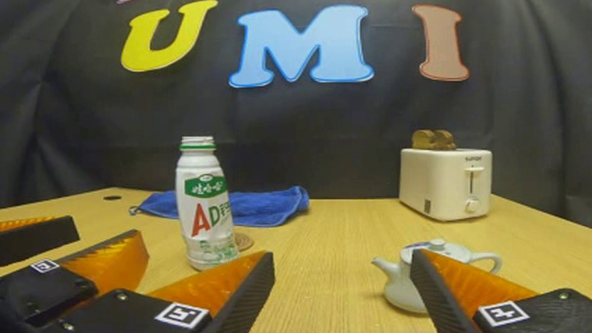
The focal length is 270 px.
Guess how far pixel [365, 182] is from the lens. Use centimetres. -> 66.4cm.
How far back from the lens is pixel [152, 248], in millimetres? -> 338mm.
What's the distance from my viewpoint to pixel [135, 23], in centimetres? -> 62.2cm.
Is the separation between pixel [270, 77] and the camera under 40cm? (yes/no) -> No.
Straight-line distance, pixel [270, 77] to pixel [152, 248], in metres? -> 0.524m.
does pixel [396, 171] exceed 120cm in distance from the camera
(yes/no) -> No.
